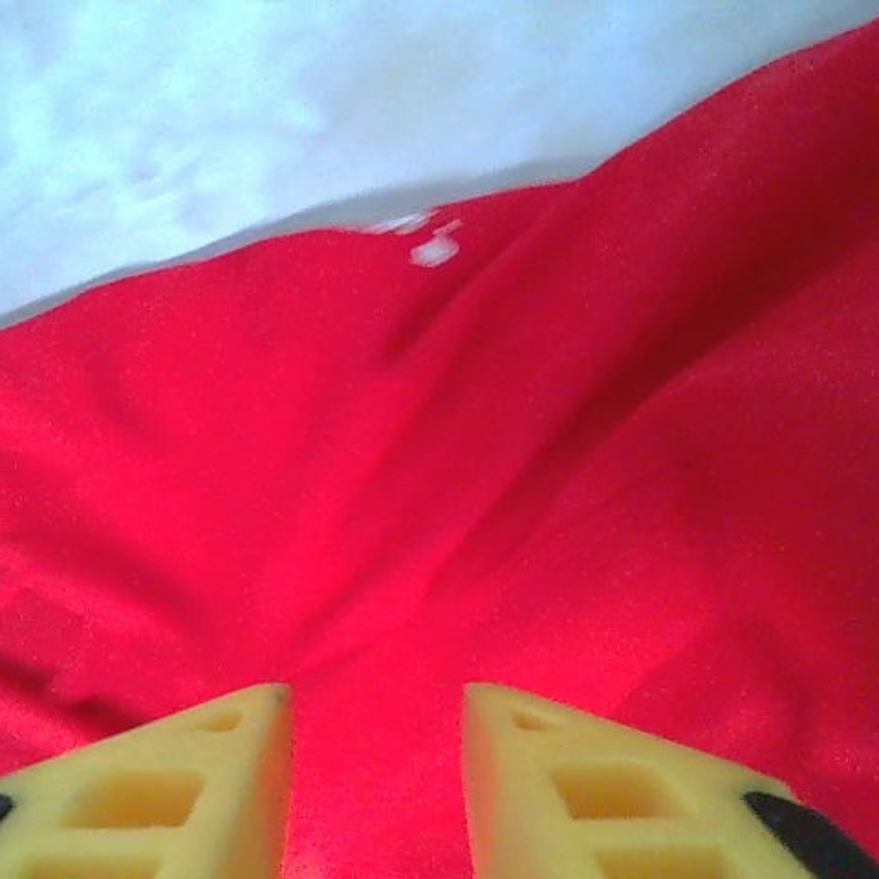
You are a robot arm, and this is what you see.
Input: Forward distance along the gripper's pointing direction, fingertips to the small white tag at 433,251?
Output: 10 centimeters
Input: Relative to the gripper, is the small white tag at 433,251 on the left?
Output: No
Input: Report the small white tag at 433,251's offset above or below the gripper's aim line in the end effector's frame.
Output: 4 centimeters up
